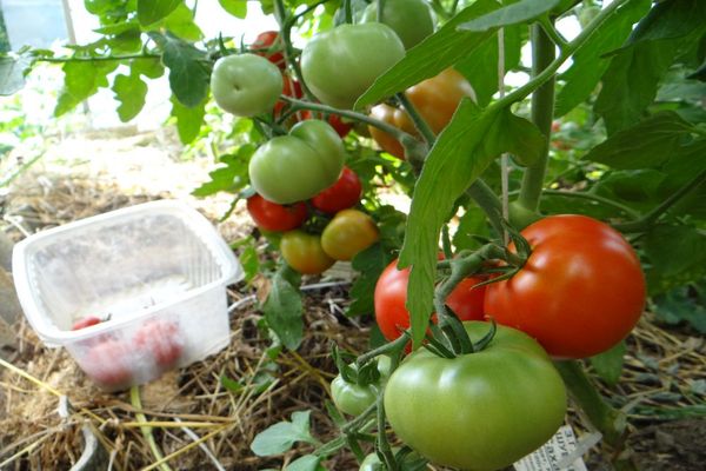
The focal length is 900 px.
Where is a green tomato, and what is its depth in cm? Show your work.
Position in the image: (348, 61)
Edges: (306, 84), (395, 34)
Size in the image = √((395 - 306)² + (84 - 34)²) = 102 px
Actual size ≈ 6.2 cm
Depth = focal length × actual size / size in the image = 900 × 6.2 / 102 = 54.7 cm
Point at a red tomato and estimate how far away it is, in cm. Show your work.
Position in the image: (572, 287)
Edges: (488, 316), (639, 263)
Size in the image = √((639 - 488)² + (316 - 263)²) = 160 px
Actual size ≈ 8.6 cm
Depth = focal length × actual size / size in the image = 900 × 8.6 / 160 = 48.4 cm
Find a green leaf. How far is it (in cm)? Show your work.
Position in the image: (443, 196)
Edges: (414, 342), (475, 106)
Size in the image = √((475 - 414)² + (342 - 106)²) = 244 px
Actual size ≈ 11.4 cm
Depth = focal length × actual size / size in the image = 900 × 11.4 / 244 = 42.0 cm
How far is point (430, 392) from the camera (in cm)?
42.5
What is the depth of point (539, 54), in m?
0.536
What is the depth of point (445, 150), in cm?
42.1
